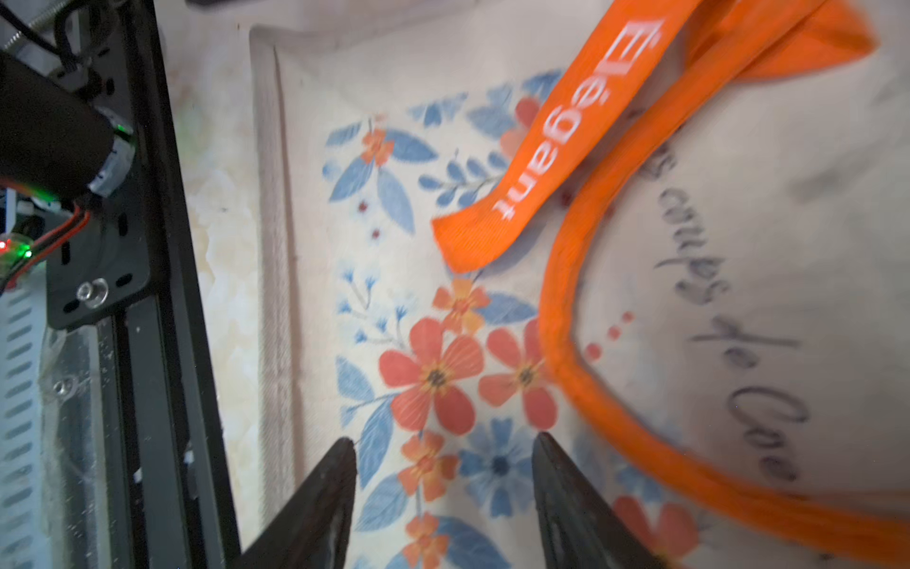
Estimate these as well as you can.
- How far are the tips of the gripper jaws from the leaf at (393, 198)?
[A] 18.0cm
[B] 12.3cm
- B
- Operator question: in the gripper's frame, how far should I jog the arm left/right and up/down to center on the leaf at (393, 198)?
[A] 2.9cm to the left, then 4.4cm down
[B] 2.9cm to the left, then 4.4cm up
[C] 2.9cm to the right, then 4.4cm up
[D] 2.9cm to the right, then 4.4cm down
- B
